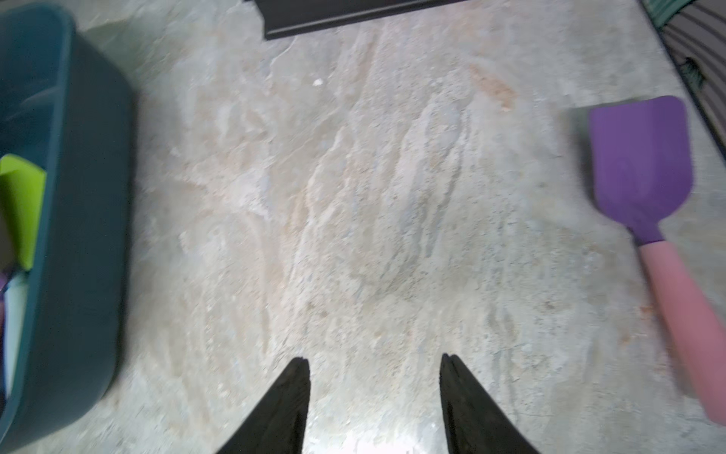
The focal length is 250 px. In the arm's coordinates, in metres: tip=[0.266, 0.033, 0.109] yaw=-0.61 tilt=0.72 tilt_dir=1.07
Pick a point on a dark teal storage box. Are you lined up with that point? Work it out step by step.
Dark teal storage box: pixel (69, 290)
Going straight down, the gripper lands at: (382, 332)
Gap right in the picture ≈ -0.220 m
Gap up in the picture ≈ 0.027 m
Picture right, in the arm's axes = (cos(yaw), sin(yaw)) = (cos(-0.61), sin(-0.61)) = (0.820, -0.573)
Picture up, in the arm's axes = (-sin(yaw), cos(yaw)) = (0.573, 0.820)
Move = gap right · picture right + gap up · picture up = -0.220 · (0.820, -0.573) + 0.027 · (0.573, 0.820) = (-0.165, 0.148) m
Goal = tip + move = (0.266, 0.033) + (-0.165, 0.148) = (0.101, 0.181) m
Distance to move = √((-0.165)² + 0.148²) = 0.222 m
Lined up (within 0.02 m)? 0.222 ≥ 0.02, so no
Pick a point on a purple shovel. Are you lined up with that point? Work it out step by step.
Purple shovel: pixel (639, 133)
Going straight down, the gripper lands at: (382, 332)
Gap right in the picture ≈ 0.198 m
Gap up in the picture ≈ 0.138 m
Picture right, in the arm's axes = (cos(yaw), sin(yaw)) = (cos(-0.61), sin(-0.61)) = (0.820, -0.573)
Picture up, in the arm's axes = (-sin(yaw), cos(yaw)) = (0.573, 0.820)
Move = gap right · picture right + gap up · picture up = 0.198 · (0.820, -0.573) + 0.138 · (0.573, 0.820) = (0.241, 0.000) m
Goal = tip + move = (0.266, 0.033) + (0.241, 0.000) = (0.507, 0.033) m
Distance to move = √(0.241² + 0.000²) = 0.241 m
Lined up (within 0.02 m)? 0.241 ≥ 0.02, so no
